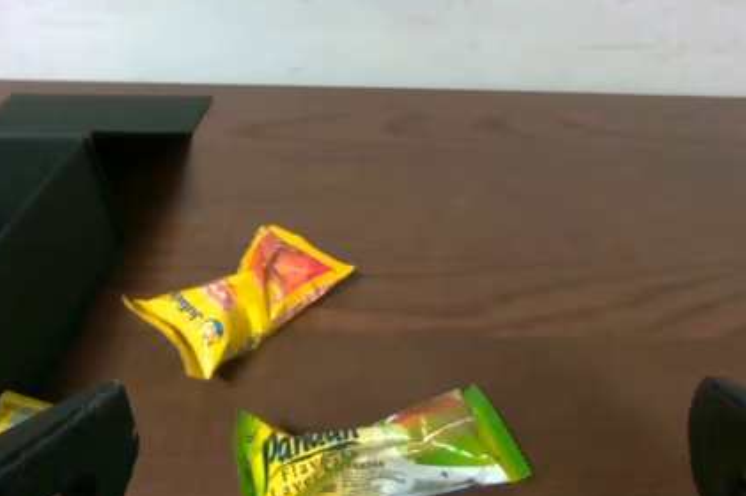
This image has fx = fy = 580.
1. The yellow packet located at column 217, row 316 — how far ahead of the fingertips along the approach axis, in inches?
6.7
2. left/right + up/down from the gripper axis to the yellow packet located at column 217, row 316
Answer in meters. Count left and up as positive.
+0.094, -0.096
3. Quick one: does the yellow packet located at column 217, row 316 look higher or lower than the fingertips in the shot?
higher
